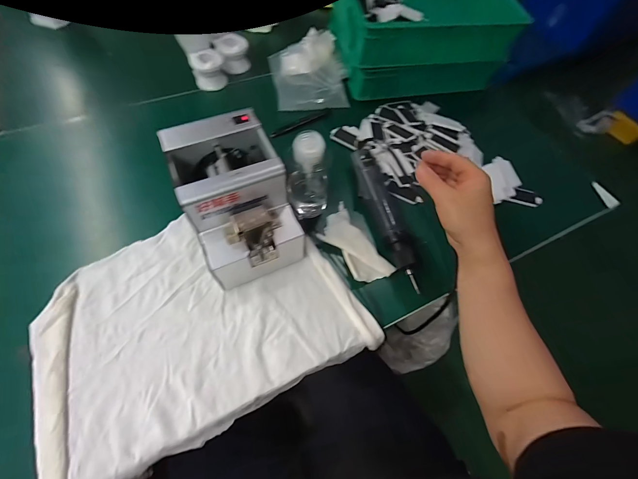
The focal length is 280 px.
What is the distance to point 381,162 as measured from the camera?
0.534 meters

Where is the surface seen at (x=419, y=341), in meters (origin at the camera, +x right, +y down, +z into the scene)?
(0.307, 0.313, 0.873)

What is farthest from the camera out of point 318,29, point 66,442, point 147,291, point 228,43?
point 318,29

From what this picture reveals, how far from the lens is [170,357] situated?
1.203 ft

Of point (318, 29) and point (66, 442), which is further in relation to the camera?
point (318, 29)

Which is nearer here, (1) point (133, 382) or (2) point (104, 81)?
(1) point (133, 382)

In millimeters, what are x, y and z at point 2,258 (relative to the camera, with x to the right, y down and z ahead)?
(-539, 32, 485)

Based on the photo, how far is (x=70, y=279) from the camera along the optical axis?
39.4cm

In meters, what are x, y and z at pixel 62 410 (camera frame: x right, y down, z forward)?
(-0.292, 0.195, 0.324)

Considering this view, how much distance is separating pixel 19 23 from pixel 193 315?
900mm

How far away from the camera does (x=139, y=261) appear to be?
418mm

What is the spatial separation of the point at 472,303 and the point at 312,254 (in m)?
0.224

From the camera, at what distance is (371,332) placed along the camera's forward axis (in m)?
0.392

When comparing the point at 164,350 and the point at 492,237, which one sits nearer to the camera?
the point at 492,237

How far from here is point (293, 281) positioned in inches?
16.70

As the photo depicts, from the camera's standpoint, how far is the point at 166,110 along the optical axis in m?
0.606

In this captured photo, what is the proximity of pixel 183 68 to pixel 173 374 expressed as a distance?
595mm

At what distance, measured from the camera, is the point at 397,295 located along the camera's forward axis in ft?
1.379

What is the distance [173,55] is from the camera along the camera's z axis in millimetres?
588

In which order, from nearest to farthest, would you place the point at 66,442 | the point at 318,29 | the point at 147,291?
the point at 66,442 → the point at 147,291 → the point at 318,29

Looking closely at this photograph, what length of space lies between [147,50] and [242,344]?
1.981ft

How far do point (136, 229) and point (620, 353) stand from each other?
184.8 cm

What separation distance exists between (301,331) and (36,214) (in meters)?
0.614
